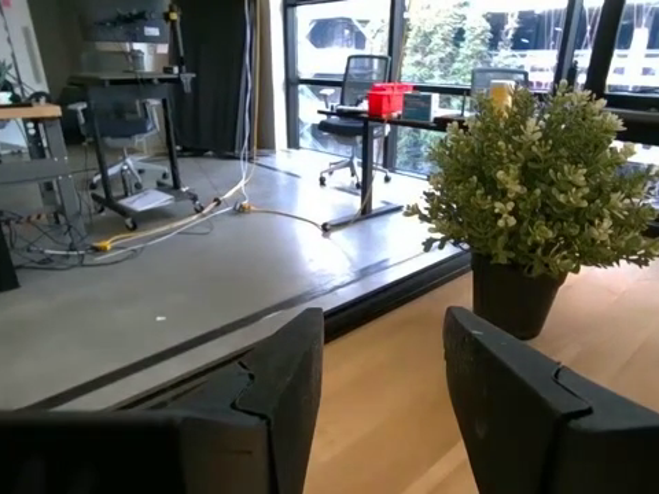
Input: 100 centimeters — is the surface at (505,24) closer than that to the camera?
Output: No.
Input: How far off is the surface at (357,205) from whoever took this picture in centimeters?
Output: 348 centimeters.
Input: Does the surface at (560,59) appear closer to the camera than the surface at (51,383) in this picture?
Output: No.
